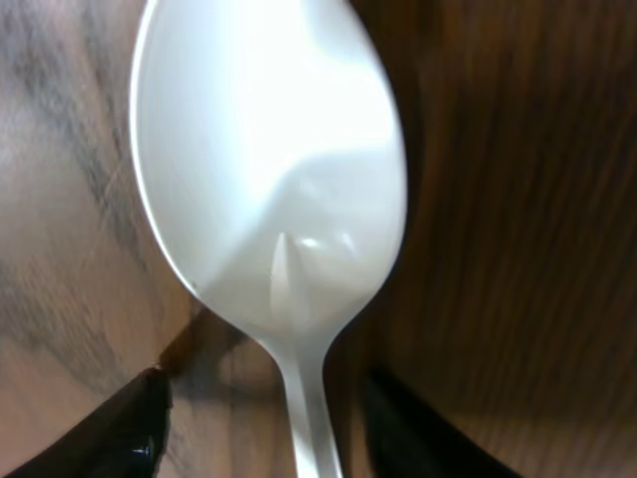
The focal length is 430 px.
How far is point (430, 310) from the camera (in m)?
0.08
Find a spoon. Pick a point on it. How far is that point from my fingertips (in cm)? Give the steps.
Where the fingertips would meet: at (256, 392), depth ≈ 9.5 cm
Spoon: at (271, 173), depth ≈ 6.8 cm
Forward = object depth - fingertip depth = 6.8 - 9.5 = -2.7 cm
Right of the fingertips ≈ 0.3 cm
Down from the fingertips ≈ -4.4 cm
Distance = √(forward² + right² + down²) = √((-2.7)² + 0.3² + (-4.4)²) = 5.2 cm
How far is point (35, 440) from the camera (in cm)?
11.3
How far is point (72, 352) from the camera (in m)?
0.10
